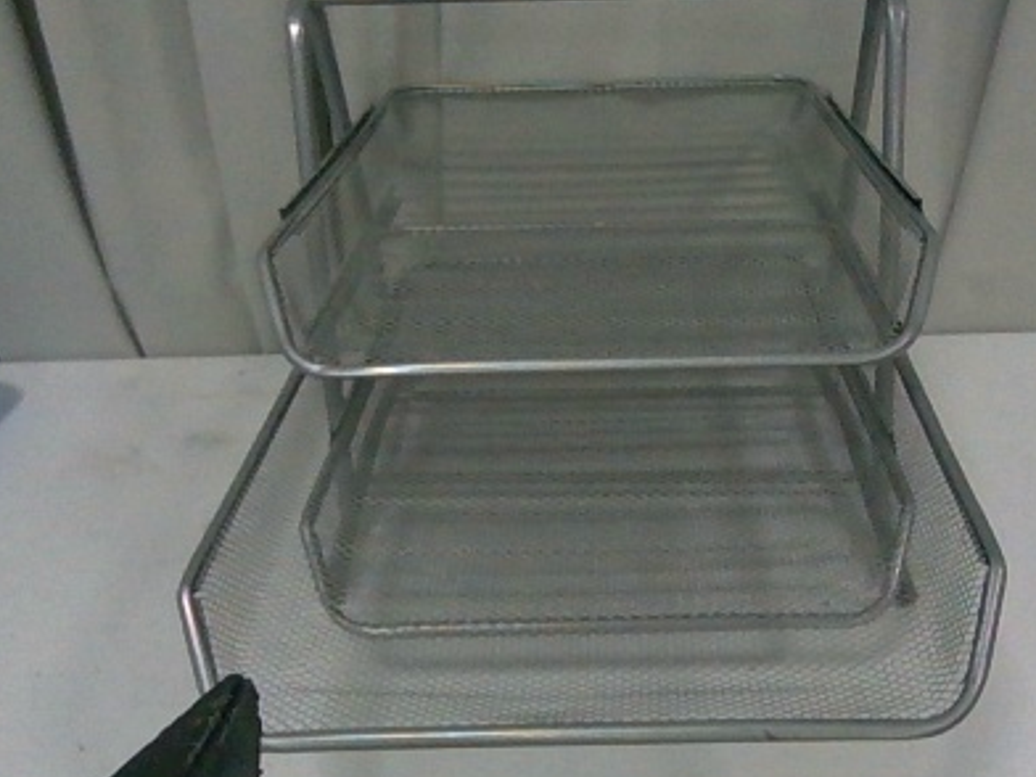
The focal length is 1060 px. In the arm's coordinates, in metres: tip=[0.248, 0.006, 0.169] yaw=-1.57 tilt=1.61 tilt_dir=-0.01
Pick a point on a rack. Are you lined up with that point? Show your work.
Rack: at (590, 363)
Spot straight below the gripper: below the image
Error right in the image ≈ -0.001 m
Error up in the image ≈ 0.277 m
Image right, in the arm's axes = (cos(yaw), sin(yaw)) = (cos(-1.57), sin(-1.57)) = (0.001, -1.000)
Image up, in the arm's axes = (-sin(yaw), cos(yaw)) = (1.000, 0.001)
Move = error right × image right + error up × image up = -0.001 × (0.001, -1.000) + 0.277 × (1.000, 0.001) = (0.277, 0.001) m
Goal = tip + move = (0.248, 0.006) + (0.277, 0.001) = (0.525, 0.007) m
Length of the move = √(0.277² + 0.001²) = 0.277 m
Lined up (within 0.02 m)? 0.277 ≥ 0.02, so no
